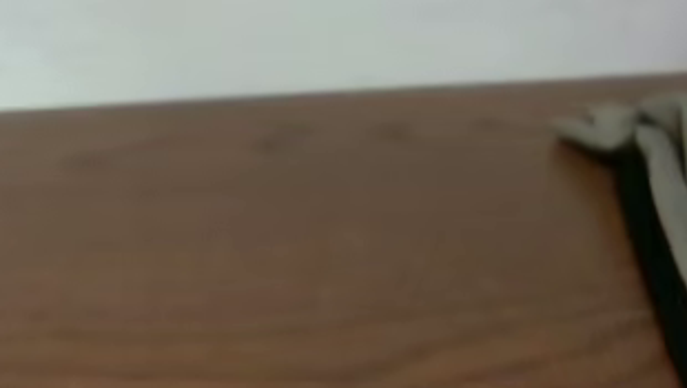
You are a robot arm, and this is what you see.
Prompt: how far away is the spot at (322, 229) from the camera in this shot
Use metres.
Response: 0.432 m

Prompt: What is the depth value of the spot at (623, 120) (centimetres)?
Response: 51.1 cm

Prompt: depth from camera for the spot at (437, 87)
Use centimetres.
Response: 61.4 cm

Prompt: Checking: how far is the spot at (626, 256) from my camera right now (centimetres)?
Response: 41.4 cm

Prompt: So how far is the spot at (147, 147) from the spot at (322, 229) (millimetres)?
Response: 171 mm

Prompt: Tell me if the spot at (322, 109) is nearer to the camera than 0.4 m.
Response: nope

